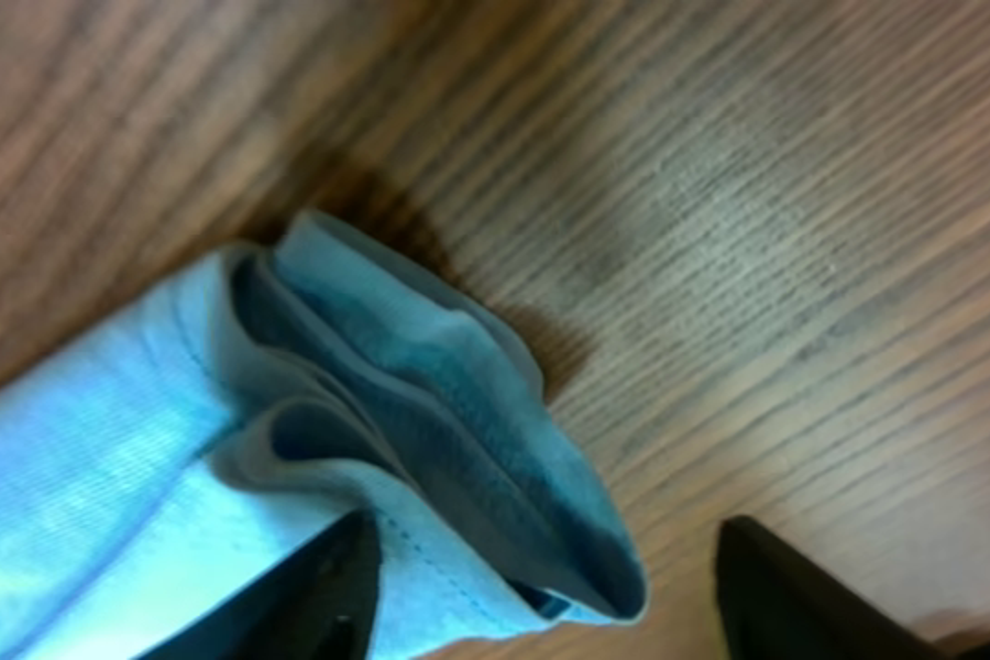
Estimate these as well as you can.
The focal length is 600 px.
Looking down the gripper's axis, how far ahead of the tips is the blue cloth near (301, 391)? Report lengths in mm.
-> 16 mm
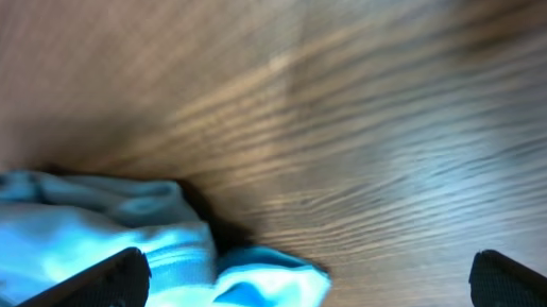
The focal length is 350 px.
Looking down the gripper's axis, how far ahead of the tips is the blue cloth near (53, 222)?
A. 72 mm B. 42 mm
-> A
